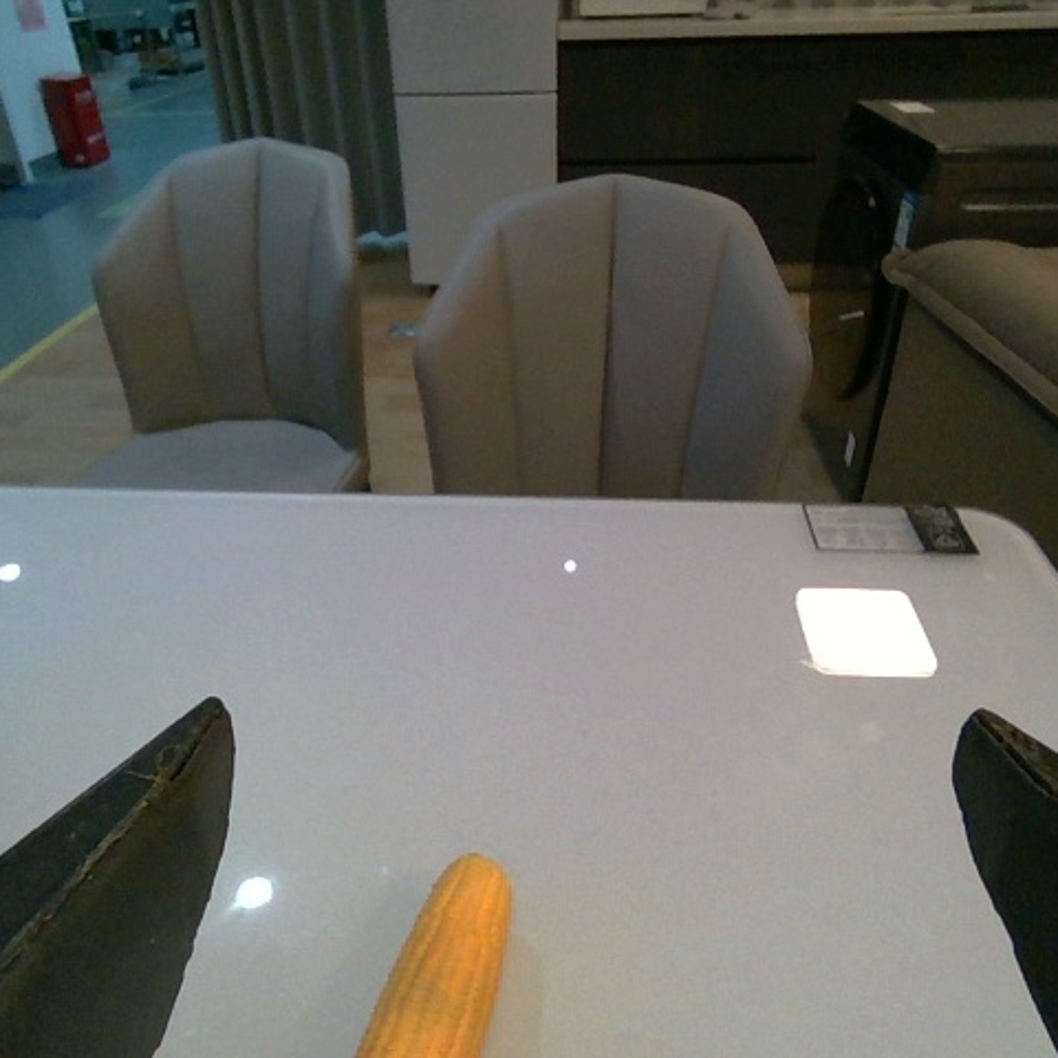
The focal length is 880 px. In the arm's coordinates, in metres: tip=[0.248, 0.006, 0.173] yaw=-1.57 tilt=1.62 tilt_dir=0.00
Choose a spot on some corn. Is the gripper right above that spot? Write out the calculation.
Corn: at (439, 962)
Where the gripper would land: below the image
Gap right in the image ≈ -0.051 m
Gap up in the image ≈ 0.169 m
Image right, in the arm's axes = (cos(yaw), sin(yaw)) = (cos(-1.57), sin(-1.57)) = (0.001, -1.000)
Image up, in the arm's axes = (-sin(yaw), cos(yaw)) = (1.000, 0.001)
Move = gap right × image right + gap up × image up = -0.051 × (0.001, -1.000) + 0.169 × (1.000, 0.001) = (0.169, 0.051) m
Target = tip + move = (0.248, 0.006) + (0.169, 0.051) = (0.417, 0.057) m
Length of the move = √(0.169² + 0.051²) = 0.177 m
Lined up (within 0.02 m)? 0.177 ≥ 0.02, so no
